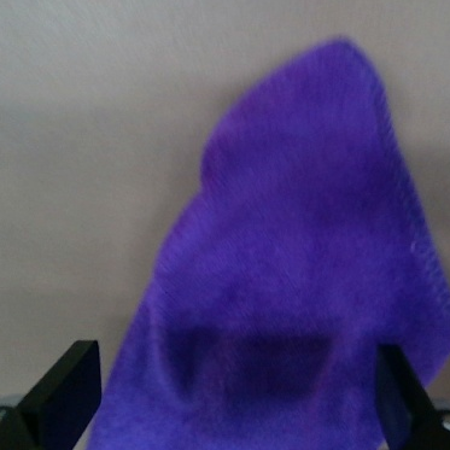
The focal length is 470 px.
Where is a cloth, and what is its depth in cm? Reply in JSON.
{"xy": [298, 262], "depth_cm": 16.7}
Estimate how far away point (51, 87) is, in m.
0.166
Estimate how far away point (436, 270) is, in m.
0.171
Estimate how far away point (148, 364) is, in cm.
17.6
